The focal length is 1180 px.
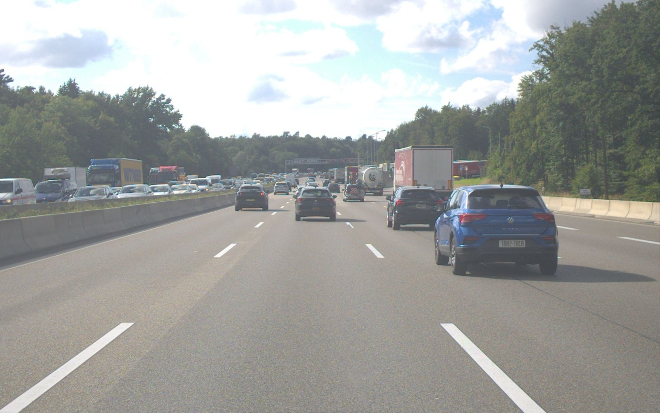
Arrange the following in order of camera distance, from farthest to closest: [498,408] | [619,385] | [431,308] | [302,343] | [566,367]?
[431,308] > [302,343] > [566,367] > [619,385] > [498,408]

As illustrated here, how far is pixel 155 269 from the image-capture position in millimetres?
21408

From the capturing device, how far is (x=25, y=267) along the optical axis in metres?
21.9

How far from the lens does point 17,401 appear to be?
27.2 feet

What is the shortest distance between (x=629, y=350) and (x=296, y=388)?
3650 millimetres

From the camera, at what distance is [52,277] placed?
64.0 ft

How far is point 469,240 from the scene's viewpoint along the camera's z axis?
1920 centimetres

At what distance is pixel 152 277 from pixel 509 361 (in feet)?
32.9

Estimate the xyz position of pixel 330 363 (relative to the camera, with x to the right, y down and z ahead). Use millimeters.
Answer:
(20, 1371, 10073)

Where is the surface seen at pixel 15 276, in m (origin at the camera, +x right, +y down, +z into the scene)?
(-5.26, 1.23, 19.83)

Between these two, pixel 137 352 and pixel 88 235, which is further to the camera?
pixel 88 235

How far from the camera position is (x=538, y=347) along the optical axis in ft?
37.1

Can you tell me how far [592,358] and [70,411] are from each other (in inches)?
190

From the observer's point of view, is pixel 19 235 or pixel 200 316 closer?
pixel 200 316

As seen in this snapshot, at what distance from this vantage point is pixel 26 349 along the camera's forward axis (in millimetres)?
11102

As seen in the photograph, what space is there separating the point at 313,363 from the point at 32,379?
239cm

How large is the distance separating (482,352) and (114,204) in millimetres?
30768

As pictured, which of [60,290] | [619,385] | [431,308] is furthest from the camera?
[60,290]

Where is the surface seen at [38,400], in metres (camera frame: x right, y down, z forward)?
(-2.06, 1.40, 8.39)

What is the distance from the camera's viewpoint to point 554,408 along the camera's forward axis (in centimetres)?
816

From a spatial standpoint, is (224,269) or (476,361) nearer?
(476,361)

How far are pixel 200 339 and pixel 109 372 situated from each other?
2.20 metres

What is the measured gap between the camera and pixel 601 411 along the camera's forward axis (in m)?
8.01
